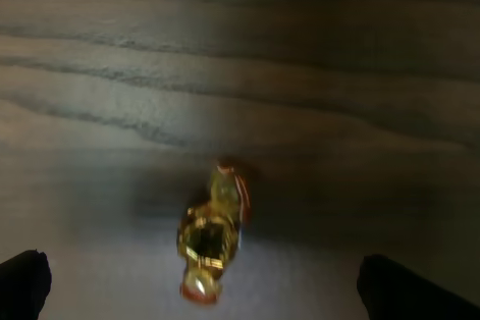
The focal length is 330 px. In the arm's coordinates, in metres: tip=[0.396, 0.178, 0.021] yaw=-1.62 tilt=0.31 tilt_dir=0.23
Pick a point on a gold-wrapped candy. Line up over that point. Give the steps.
Gold-wrapped candy: at (211, 232)
Where the gripper would land: (214, 223)
Error right in the picture ≈ -0.001 m
Error up in the picture ≈ -0.004 m
Picture right, in the arm's axes = (cos(yaw), sin(yaw)) = (cos(-1.62), sin(-1.62)) = (-0.049, -0.999)
Picture up, in the arm's axes = (-sin(yaw), cos(yaw)) = (0.999, -0.049)
Move = error right × picture right + error up × picture up = -0.001 × (-0.049, -0.999) + (-0.004) × (0.999, -0.049) = (-0.004, 0.001) m
Target = tip + move = (0.396, 0.178) + (-0.004, 0.001) = (0.392, 0.179) m
Distance to move = √((-0.004)² + 0.001²) = 0.004 m
Lined up before the move (within 0.02 m)? 0.004 < 0.02, so yes
